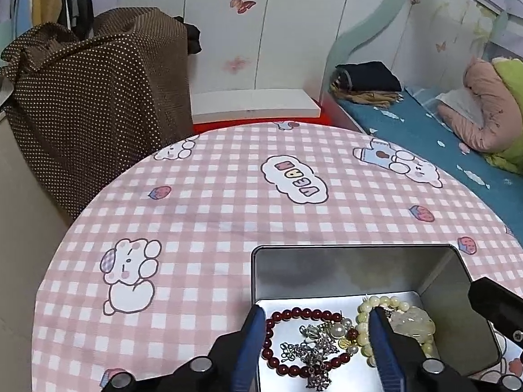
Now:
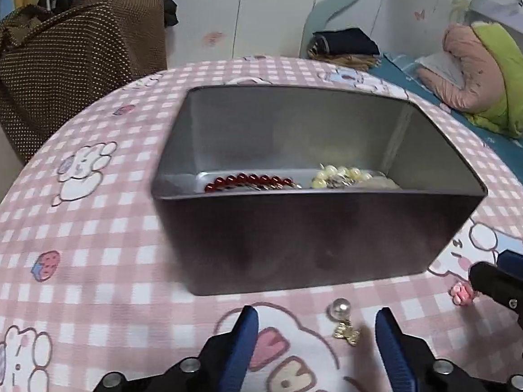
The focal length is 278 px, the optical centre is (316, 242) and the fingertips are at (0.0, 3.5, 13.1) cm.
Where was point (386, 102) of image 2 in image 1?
[429, 249]
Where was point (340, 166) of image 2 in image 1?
[382, 295]
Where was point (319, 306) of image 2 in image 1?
out of view
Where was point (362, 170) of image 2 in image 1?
[401, 296]
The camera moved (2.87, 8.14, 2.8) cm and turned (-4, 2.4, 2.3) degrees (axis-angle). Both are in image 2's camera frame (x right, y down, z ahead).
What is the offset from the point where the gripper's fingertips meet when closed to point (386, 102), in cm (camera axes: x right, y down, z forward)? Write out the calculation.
In image 1: (429, 249)
Lens distortion: too large to triangulate
Estimated depth ~ 16.2 cm
Right of the camera ~ 4.6 cm
Down from the camera ~ -9.2 cm
Offset = (right, down, depth) - fingertips = (4.6, -9.2, 16.2) - (0.0, 3.5, 13.1) = (4.6, -12.7, 3.1) cm
Would the fingertips close on that exact spot? no
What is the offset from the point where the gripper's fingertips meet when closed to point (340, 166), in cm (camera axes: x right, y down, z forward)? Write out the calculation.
In image 1: (382, 295)
Lens distortion: small
With the camera's turn undone = (382, 295) rotated by (4, -2.4, -2.3) degrees = (371, 272)
Shift in y = 272 - 166 = 106 px
Pixels from centre = 272 - 242 = 30 px
Depth = (focal length * move down - pixels from centre * move ahead) / shift = (278 * 8.14 - 30 * 2.8) / 106 = (2262.92 - 84) / 106 = 2178.92 / 106 = 20.6 cm
Right of the camera ~ 1.8 cm
Down from the camera ~ -5.8 cm
Offset = (right, down, depth) - fingertips = (1.8, -5.8, 20.6) - (0.0, 3.5, 13.1) = (1.8, -9.3, 7.5) cm
Would the fingertips close on that exact spot? no
